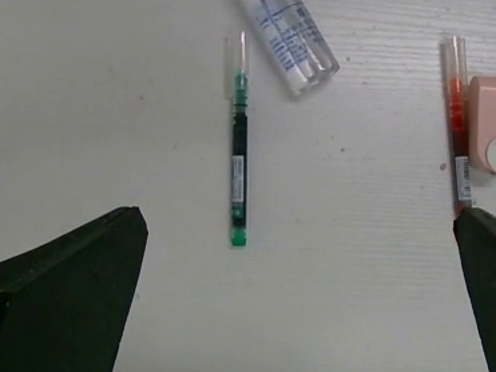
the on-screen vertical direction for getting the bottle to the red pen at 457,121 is down
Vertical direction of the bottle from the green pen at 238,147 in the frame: up
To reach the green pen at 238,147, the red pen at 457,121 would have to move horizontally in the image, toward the left.
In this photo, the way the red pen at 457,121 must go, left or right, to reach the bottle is left.
